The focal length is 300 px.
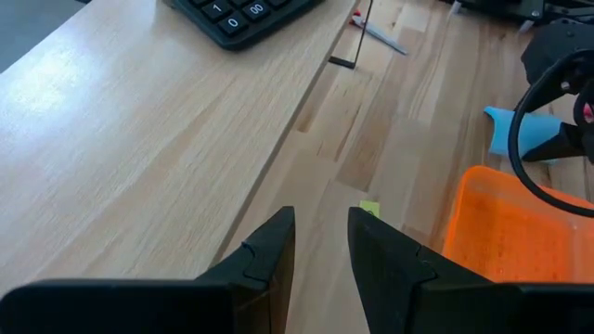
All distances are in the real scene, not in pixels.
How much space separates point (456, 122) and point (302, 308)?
28.8cm

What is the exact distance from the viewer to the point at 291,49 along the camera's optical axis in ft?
0.740

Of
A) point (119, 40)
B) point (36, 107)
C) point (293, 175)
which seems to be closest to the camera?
point (36, 107)

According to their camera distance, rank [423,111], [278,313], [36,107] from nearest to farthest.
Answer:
[278,313] < [36,107] < [423,111]

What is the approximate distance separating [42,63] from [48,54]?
10 mm

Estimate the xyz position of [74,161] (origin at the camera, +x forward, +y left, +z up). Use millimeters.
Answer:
(175, 132, 5)

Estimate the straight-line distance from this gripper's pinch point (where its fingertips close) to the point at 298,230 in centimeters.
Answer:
20.2

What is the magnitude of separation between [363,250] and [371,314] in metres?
0.018

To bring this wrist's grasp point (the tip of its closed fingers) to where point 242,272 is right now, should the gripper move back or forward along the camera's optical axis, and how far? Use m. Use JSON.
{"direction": "back", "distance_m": 0.049}

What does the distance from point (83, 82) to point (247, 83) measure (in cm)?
11.3

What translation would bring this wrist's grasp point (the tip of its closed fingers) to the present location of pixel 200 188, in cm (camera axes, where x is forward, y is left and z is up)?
(6.2, 6.7, 0.8)

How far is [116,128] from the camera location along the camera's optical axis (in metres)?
0.189

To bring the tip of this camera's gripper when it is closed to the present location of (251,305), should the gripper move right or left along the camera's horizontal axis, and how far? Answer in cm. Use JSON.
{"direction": "left", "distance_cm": 1.7}

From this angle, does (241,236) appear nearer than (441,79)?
Yes

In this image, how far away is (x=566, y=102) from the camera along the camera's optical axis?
15.42 inches

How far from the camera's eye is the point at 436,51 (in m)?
0.437

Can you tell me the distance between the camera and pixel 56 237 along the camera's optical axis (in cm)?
15.3

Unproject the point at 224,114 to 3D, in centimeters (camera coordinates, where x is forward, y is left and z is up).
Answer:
(19.7, 4.9, 3.6)

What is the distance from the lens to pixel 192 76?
0.212m

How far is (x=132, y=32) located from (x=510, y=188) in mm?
388

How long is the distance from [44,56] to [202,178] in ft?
0.540

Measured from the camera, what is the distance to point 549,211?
12.51 inches

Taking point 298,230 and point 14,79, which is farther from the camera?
point 298,230

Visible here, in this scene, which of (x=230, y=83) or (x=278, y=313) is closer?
(x=278, y=313)

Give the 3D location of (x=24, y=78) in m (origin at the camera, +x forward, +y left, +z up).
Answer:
(0.207, 0.191, 0.064)

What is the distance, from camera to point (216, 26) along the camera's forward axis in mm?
215

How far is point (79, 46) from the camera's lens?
22.4cm
